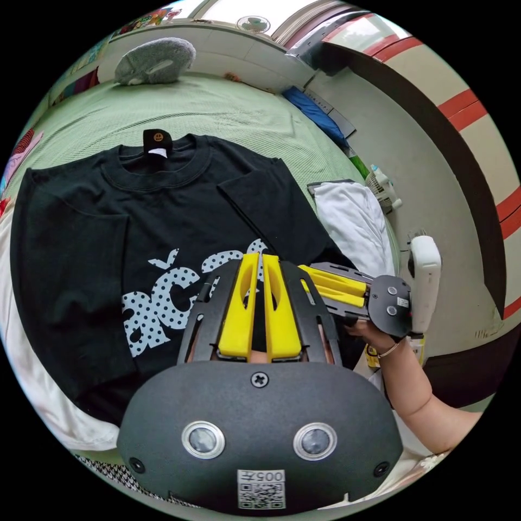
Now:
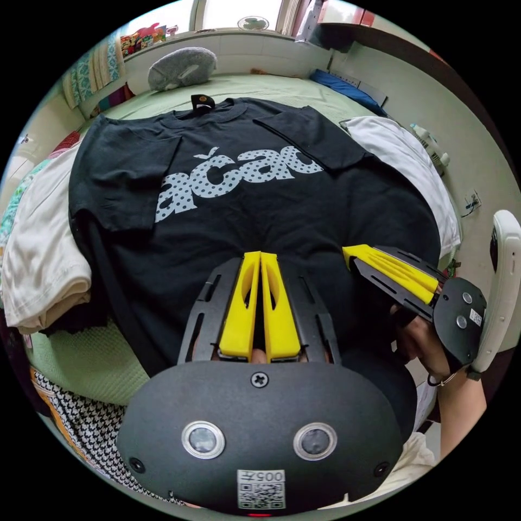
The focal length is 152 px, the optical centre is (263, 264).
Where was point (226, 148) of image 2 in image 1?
[187, 250]
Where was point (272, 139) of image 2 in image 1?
[238, 229]
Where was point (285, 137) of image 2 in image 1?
[251, 225]
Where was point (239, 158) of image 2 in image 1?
[203, 268]
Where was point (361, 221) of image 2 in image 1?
hidden
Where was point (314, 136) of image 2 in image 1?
[282, 220]
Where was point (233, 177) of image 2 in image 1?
hidden
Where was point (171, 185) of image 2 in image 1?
[133, 311]
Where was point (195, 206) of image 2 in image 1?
[168, 340]
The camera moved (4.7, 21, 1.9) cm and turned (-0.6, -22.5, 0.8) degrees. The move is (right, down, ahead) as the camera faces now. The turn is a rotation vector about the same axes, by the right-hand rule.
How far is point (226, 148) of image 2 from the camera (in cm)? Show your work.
Same point in image 1: (187, 250)
Lens distortion: too large to triangulate
Depth by eye ≈ 25.2 cm
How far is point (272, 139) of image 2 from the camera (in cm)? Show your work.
Same point in image 1: (238, 229)
Lens distortion: too large to triangulate
Depth by eye ≈ 27.8 cm
